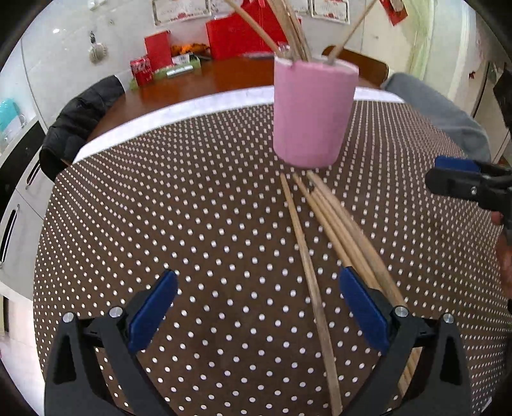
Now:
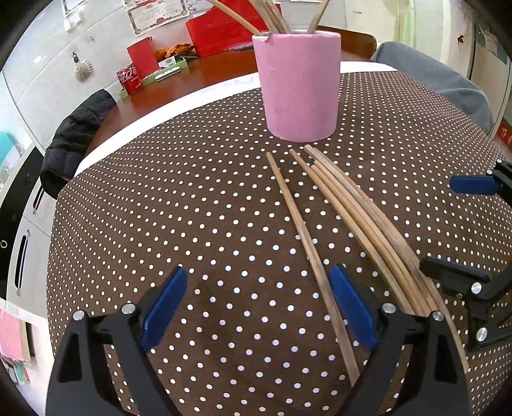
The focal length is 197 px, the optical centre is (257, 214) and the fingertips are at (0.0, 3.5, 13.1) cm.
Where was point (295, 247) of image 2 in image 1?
[287, 268]
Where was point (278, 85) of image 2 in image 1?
[292, 113]
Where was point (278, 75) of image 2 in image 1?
[293, 102]
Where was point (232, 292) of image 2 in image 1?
[225, 304]
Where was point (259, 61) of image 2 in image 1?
[278, 84]
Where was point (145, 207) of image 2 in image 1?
[146, 208]
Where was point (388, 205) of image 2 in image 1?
[376, 239]
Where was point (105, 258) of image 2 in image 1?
[100, 252]
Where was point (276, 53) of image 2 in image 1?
[295, 80]
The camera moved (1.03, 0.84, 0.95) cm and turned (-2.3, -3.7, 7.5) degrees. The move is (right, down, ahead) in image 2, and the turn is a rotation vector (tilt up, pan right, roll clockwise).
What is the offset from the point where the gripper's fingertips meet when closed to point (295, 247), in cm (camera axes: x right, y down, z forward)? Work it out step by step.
Match in image 1: (287, 268)
Lens distortion: small
Without the rotation = (287, 268) rotated by (2.3, 3.7, -7.5) degrees = (306, 255)
Disparity in x = 306 - 295 = 11 px
Pixels from centre = 306 - 257 = 49 px
Depth = (focal length * move right - pixels from centre * move ahead) / disparity = (197 * 1.03 - 49 * 0.95) / 11 = (202.91 - 46.55) / 11 = 156.36 / 11 = 14.2 cm
Right of the camera = (x - centre x) * depth / focal length = (295 - 257) * 14.2 / 197 = 2.7 cm
Down from the camera = (y - centre y) * depth / focal length = (247 - 214) * 14.2 / 197 = 2.4 cm
Offset = (right, down, depth) - fingertips = (2.7, 2.4, 14.2) - (0.0, 3.5, 13.1) = (2.7, -1.1, 1.1) cm
If I closed now, would that point be between the fingertips? maybe
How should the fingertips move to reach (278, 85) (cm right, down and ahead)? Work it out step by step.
Match in image 1: (292, 113)
Lens distortion: too large to triangulate
Estimated depth: about 14.5 cm
Right of the camera: about 1.8 cm
Down from the camera: about -11.2 cm
Offset = (right, down, depth) - fingertips = (1.8, -11.2, 14.5) - (0.0, 3.5, 13.1) = (1.8, -14.7, 1.4) cm
If I closed now, would that point be between the fingertips? no
